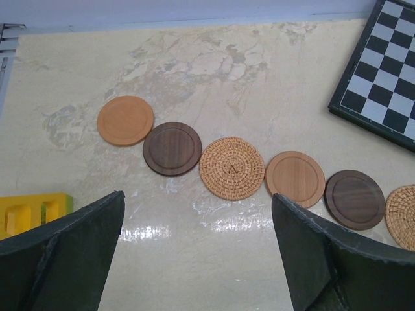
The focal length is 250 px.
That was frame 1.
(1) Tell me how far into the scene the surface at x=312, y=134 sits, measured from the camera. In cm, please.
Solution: Roughly 41.1 cm.
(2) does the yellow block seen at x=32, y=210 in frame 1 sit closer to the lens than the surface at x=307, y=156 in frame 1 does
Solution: Yes.
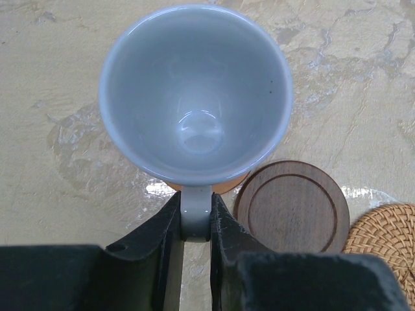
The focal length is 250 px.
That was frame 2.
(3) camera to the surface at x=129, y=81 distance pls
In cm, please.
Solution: Roughly 11.9 cm.
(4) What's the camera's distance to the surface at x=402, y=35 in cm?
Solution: Roughly 22.6 cm.
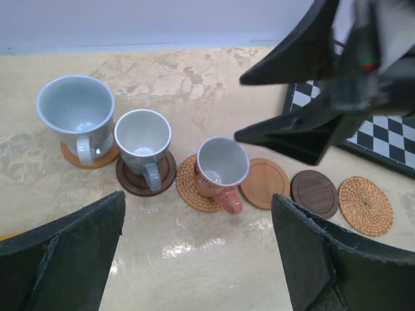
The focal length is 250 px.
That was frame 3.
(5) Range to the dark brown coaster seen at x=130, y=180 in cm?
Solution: Roughly 36.9 cm.
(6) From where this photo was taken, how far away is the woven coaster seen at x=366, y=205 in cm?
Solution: Roughly 44.1 cm.
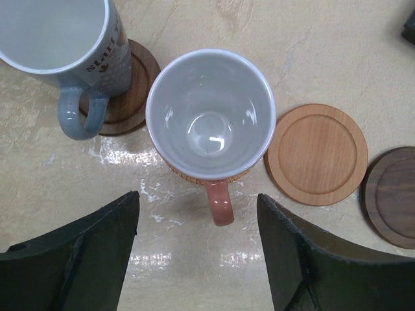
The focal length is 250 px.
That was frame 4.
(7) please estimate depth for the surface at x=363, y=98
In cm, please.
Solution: Roughly 22.9 cm.
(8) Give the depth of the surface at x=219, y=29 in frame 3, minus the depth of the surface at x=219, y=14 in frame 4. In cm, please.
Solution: 32.8 cm.
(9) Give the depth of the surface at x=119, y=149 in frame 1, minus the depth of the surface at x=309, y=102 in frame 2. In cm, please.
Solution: 17.3 cm.
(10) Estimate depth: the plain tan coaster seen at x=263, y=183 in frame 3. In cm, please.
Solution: Roughly 41.5 cm.
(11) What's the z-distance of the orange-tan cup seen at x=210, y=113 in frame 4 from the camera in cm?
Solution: Roughly 21.5 cm.
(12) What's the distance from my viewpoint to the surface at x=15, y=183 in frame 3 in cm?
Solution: Roughly 33.9 cm.
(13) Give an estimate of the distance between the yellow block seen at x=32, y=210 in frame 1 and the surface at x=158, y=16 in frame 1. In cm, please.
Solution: Roughly 41.7 cm.
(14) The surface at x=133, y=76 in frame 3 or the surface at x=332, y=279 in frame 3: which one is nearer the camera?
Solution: The surface at x=332, y=279 in frame 3.
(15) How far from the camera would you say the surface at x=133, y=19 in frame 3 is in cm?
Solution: Roughly 47.9 cm.
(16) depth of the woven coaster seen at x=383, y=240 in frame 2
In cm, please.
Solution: Roughly 19.5 cm.
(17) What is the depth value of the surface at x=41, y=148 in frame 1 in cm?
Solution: Roughly 38.6 cm.
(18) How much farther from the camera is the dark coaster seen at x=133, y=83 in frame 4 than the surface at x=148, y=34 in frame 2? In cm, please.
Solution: 10.4 cm.
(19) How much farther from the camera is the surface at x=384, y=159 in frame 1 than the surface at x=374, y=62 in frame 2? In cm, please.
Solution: 17.6 cm.
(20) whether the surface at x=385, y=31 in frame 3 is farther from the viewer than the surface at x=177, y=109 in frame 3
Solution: No.
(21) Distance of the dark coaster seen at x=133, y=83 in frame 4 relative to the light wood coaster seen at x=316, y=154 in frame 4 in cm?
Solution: Roughly 17.2 cm.
